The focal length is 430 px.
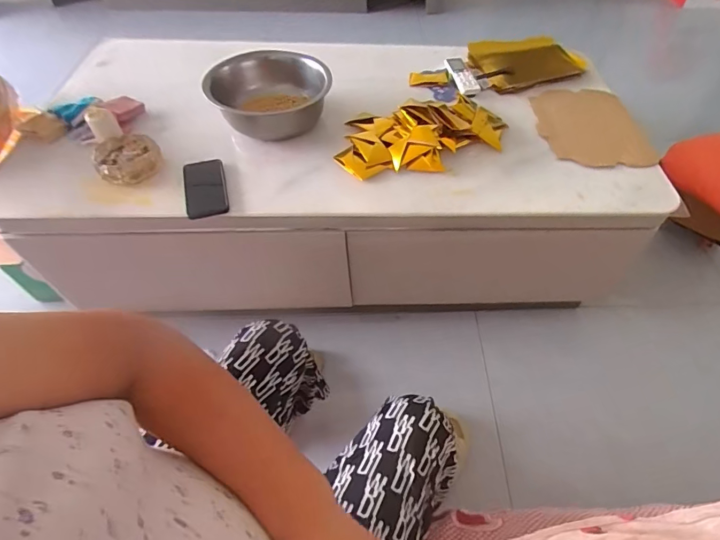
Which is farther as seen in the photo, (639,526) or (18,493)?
(639,526)

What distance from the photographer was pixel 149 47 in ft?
4.211

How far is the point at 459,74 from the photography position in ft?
3.604

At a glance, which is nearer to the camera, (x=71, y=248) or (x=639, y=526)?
(x=639, y=526)

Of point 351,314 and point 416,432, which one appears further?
point 351,314

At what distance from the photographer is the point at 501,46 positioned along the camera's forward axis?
1204mm

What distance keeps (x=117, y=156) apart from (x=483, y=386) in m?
1.011

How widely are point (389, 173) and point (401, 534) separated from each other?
66.2 centimetres

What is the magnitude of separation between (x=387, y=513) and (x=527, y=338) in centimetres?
84.2

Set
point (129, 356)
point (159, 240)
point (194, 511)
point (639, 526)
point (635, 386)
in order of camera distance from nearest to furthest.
1. point (194, 511)
2. point (129, 356)
3. point (639, 526)
4. point (159, 240)
5. point (635, 386)

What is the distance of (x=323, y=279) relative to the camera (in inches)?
40.17

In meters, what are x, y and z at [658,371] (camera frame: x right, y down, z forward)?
(0.786, 0.268, 1.048)

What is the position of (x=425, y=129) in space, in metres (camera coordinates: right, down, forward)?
(0.141, -0.298, 0.900)

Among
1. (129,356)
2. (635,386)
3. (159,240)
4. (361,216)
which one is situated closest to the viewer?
(129,356)

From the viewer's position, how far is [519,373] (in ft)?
3.687

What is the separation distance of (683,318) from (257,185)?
4.656 ft

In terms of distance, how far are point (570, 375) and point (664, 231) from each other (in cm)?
64.8

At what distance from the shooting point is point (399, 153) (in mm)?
928

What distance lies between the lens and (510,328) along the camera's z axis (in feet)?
3.902

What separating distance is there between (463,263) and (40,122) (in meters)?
1.018

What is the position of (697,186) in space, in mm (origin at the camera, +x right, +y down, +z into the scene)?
(1030, -256, 1201)

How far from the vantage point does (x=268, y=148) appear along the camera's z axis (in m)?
1.031

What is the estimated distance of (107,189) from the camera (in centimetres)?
94.5
